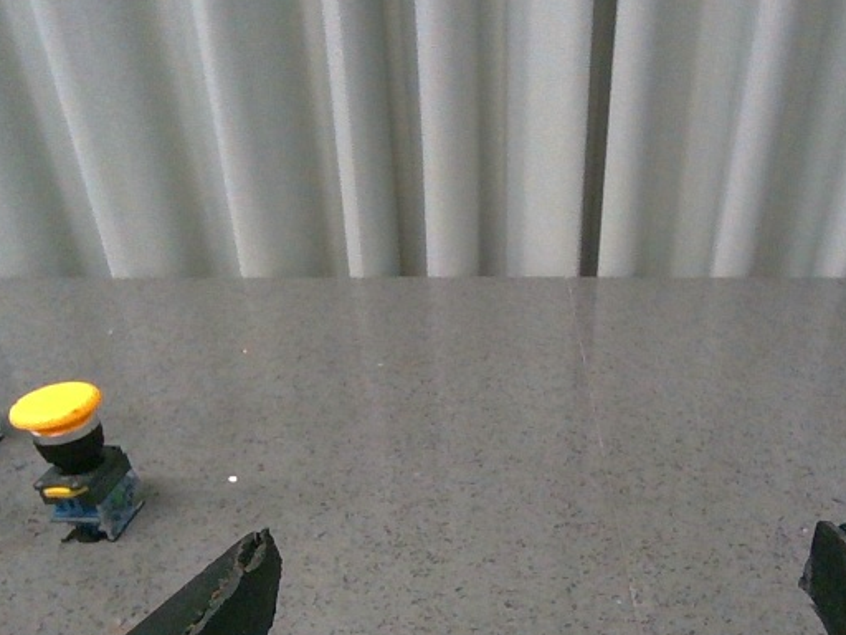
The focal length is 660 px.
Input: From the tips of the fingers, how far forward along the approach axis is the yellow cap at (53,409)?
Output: Roughly 18.0 centimetres.
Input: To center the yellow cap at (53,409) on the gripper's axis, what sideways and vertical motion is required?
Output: 20.0 centimetres left / 8.4 centimetres down.
